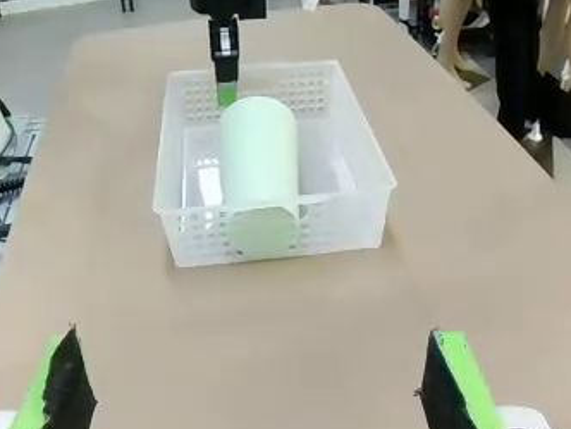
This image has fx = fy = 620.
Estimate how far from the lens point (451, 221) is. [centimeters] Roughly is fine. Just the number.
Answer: 61
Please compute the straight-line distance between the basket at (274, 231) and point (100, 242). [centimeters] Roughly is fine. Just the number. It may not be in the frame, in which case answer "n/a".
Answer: 18
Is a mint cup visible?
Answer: Yes.
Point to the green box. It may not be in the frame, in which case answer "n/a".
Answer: n/a
